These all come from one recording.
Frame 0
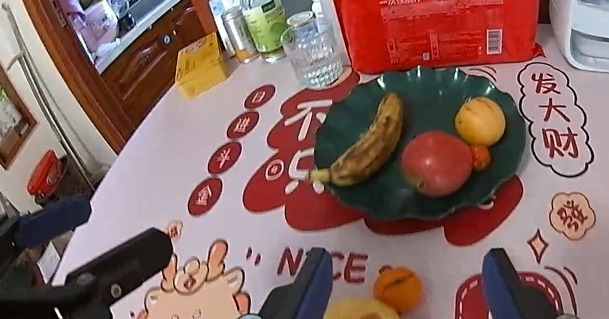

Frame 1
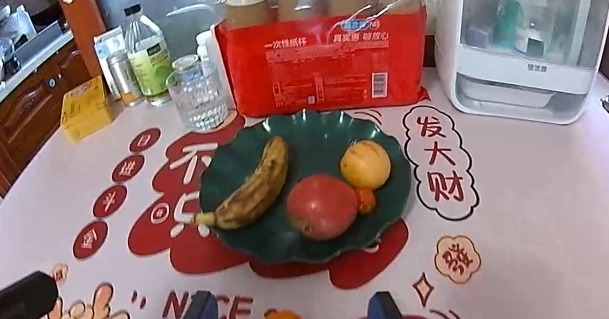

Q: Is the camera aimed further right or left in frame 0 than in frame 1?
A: Left.
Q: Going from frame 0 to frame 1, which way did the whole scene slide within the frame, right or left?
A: Left.
